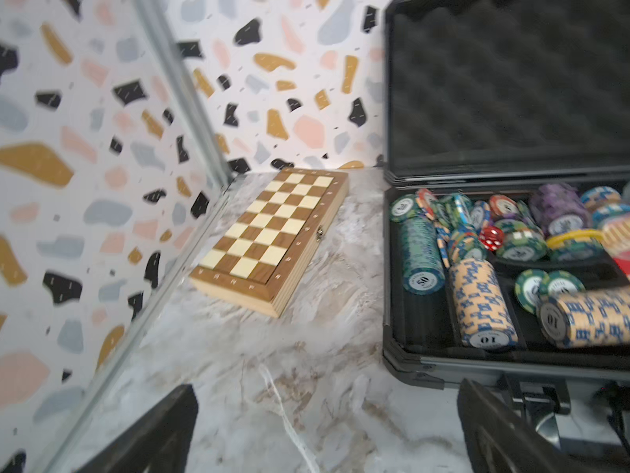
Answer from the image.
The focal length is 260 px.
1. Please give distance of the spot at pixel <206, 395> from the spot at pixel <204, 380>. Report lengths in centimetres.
1.4 cm
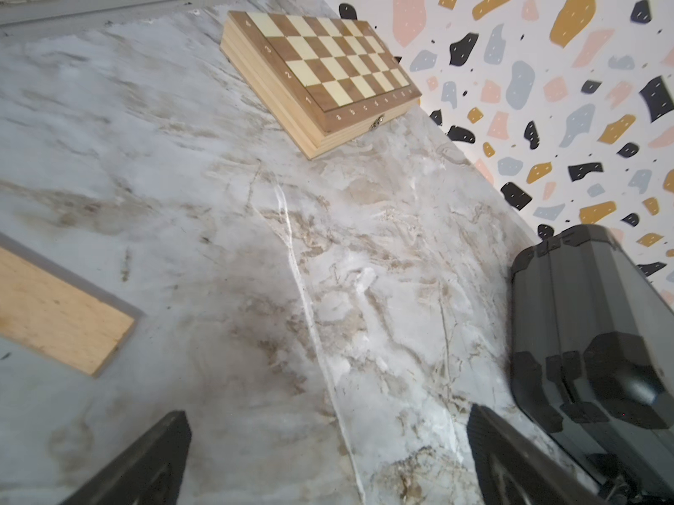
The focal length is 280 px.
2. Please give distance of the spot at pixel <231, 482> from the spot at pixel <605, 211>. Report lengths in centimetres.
64.4 cm
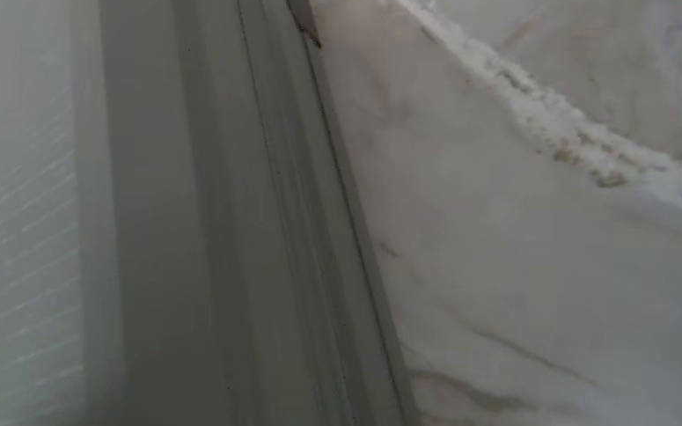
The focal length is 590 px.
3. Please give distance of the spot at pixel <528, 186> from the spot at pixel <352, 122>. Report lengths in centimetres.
5.5 cm
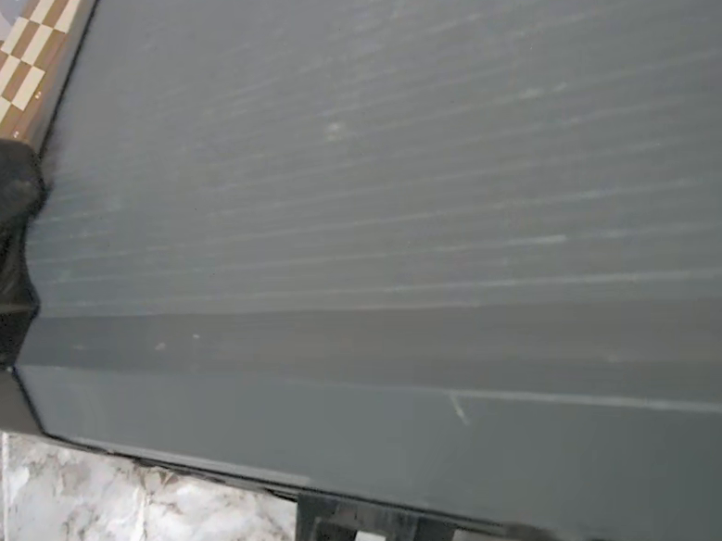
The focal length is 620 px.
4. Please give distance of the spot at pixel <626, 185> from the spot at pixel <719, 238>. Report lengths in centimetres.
1.3 cm
